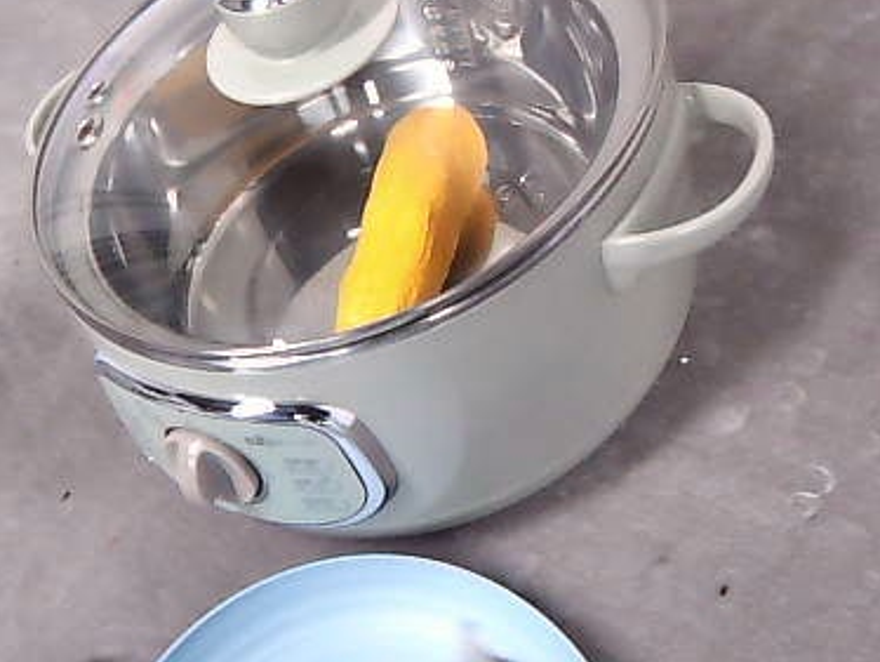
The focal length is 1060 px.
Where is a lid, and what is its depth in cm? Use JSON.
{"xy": [212, 151], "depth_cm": 47.9}
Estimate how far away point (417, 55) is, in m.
0.464
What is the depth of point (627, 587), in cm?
39.6
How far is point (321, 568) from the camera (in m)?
0.419
